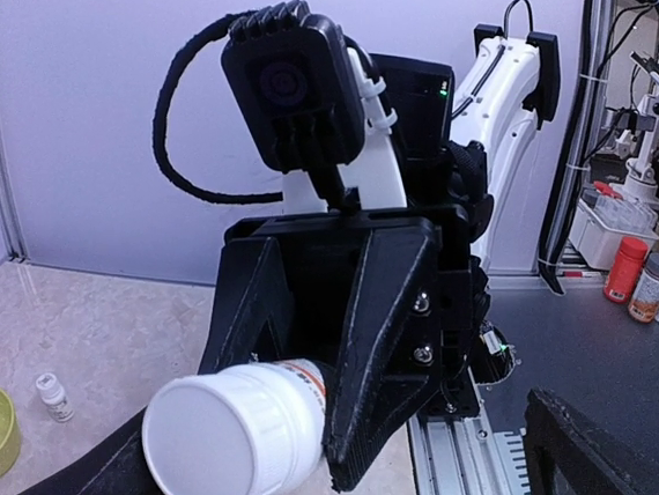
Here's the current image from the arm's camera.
Prompt: I need the distance between the fingertips and the small white bottle at (52, 392).
a: 397 mm
b: 218 mm
c: 720 mm
Response: a: 397 mm

Prompt: The gripper tips — how far from the white cap at (220, 433)?
a: 41 mm
b: 20 mm
c: 171 mm
d: 84 mm
Response: a: 41 mm

